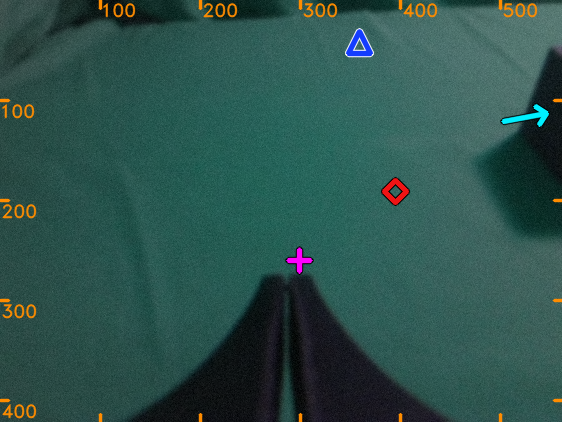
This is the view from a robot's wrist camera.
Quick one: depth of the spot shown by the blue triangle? The range from the camera to the spot shown by the blue triangle is 21.1 in.
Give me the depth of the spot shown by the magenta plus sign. The camera sees the spot shown by the magenta plus sign at a depth of 11.6 in.
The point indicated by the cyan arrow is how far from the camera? The distance between the lens and the point indicated by the cyan arrow is 13.9 in.
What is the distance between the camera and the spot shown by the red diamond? The camera is separated from the spot shown by the red diamond by 13.5 in.
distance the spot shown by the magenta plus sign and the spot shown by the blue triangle Between the spot shown by the magenta plus sign and the spot shown by the blue triangle, the distance is 13.6 in.
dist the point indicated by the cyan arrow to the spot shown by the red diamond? distance from the point indicated by the cyan arrow to the spot shown by the red diamond is roughly 5.5 in
